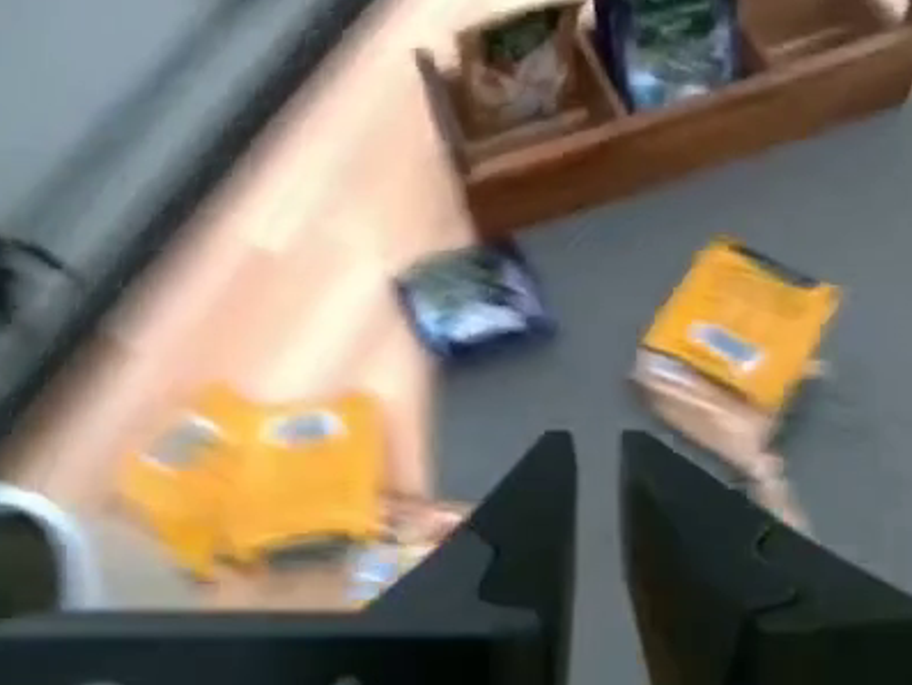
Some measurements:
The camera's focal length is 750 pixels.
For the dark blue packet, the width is 6.5 cm.
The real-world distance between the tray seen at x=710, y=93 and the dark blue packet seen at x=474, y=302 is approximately 14.8 cm.
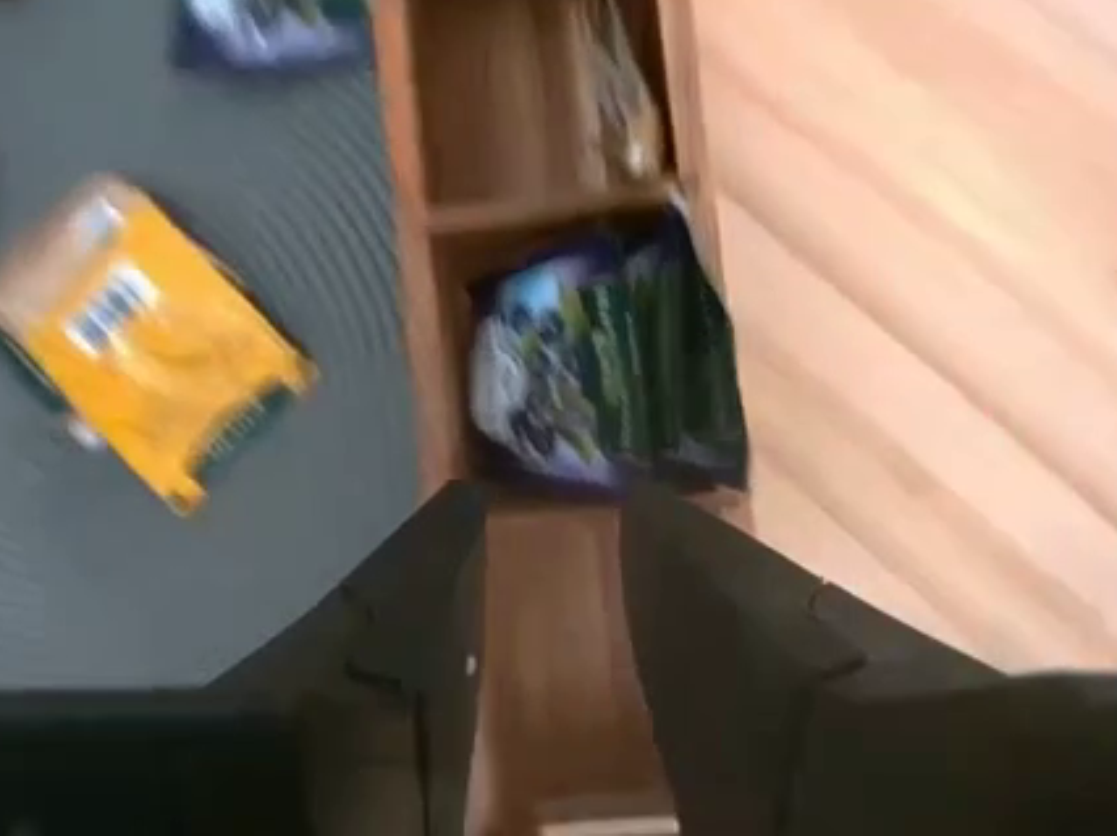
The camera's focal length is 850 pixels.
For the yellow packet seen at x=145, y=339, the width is 6.6 cm.
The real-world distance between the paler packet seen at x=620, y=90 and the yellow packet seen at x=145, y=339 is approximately 16.0 cm.
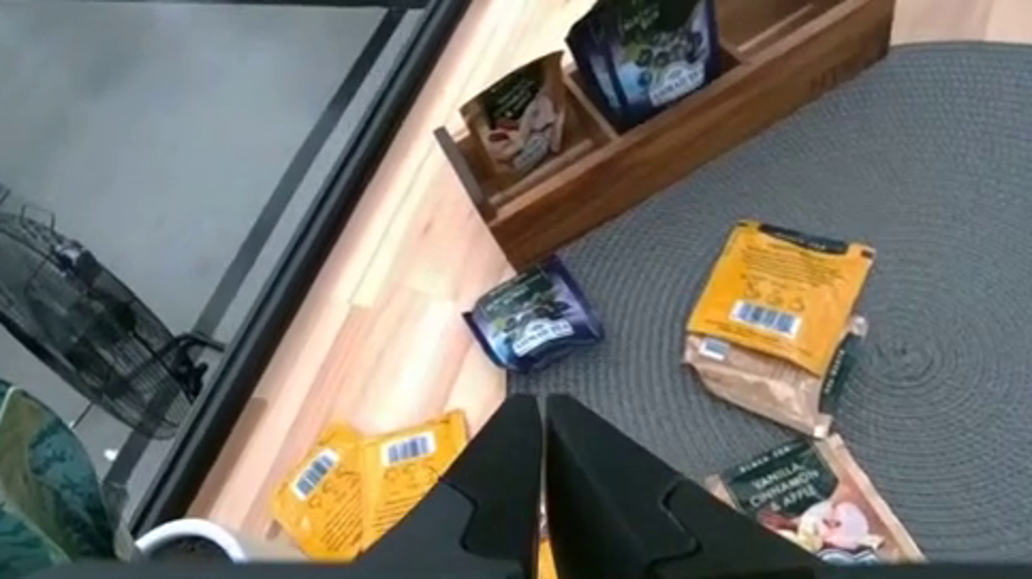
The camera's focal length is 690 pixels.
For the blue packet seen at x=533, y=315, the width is 6.3 cm.
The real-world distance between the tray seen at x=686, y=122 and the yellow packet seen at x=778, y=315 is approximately 11.2 cm.
